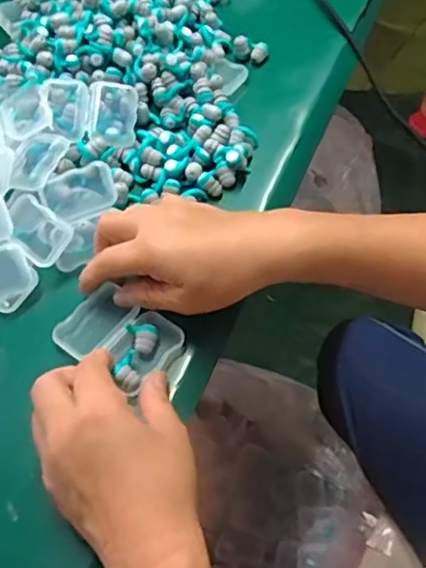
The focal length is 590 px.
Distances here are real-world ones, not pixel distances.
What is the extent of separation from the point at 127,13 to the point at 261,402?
0.42 m

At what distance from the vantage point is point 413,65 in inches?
42.07

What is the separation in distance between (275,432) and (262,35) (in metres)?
0.42

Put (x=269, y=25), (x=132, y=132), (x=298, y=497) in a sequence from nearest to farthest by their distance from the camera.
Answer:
(x=132, y=132) < (x=269, y=25) < (x=298, y=497)

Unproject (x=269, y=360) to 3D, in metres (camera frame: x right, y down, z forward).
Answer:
(0.113, 0.147, 1.135)

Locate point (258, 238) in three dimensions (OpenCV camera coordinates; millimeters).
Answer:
(28, -27, 351)

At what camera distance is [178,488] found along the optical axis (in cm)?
29.8

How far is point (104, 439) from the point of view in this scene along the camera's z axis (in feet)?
0.99

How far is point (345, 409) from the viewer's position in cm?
59.0

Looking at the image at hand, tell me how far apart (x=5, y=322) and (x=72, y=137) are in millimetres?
156

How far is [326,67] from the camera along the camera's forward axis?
0.55m

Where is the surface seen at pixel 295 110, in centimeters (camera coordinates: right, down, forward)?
(7.3, -15.1, 51.2)

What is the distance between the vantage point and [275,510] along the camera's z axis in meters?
0.69

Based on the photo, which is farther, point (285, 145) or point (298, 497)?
point (298, 497)

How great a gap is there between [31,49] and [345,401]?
0.44m

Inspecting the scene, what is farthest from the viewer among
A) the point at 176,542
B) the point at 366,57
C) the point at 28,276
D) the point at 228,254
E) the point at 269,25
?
the point at 366,57

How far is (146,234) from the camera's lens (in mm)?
368

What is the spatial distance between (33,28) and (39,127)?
0.466ft

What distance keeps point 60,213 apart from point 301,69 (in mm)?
268

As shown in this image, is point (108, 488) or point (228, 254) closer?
point (108, 488)

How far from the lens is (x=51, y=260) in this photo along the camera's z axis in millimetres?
430

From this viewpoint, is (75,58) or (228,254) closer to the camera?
(228,254)

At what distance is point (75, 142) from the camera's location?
474mm
